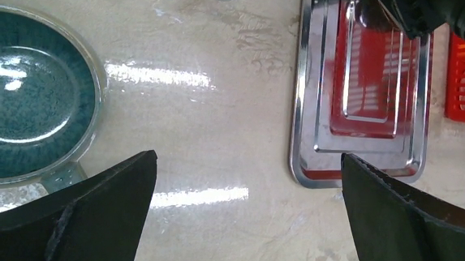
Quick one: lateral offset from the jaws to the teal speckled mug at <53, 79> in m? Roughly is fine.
left 0.15 m

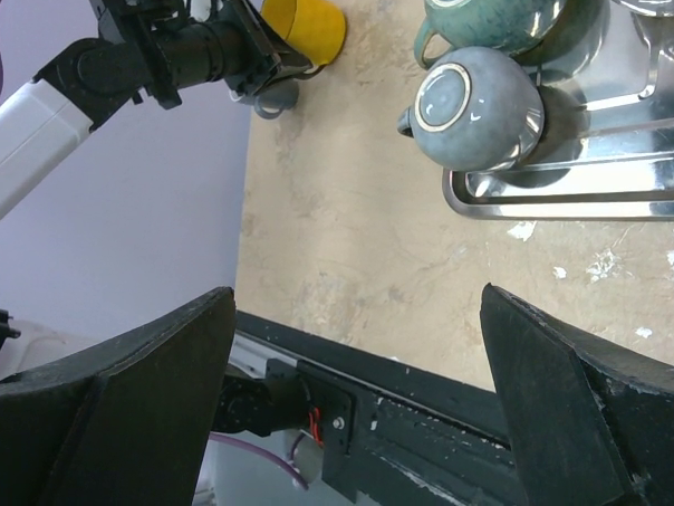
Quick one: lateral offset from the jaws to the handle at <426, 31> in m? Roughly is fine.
right 0.06 m

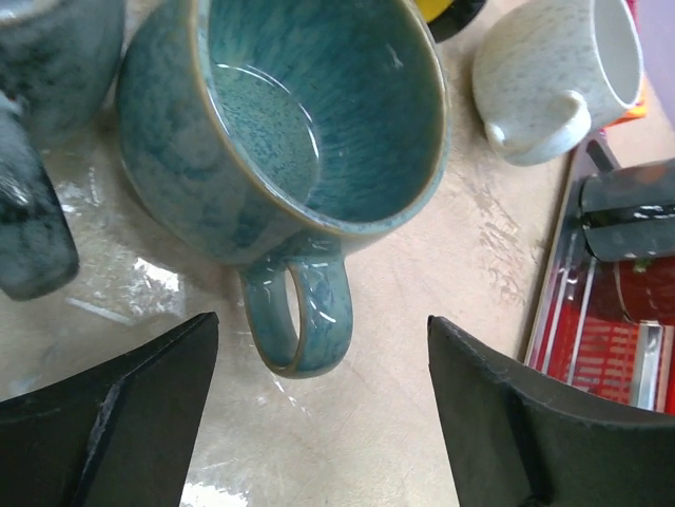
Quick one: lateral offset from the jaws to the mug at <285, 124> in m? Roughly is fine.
left 0.02 m

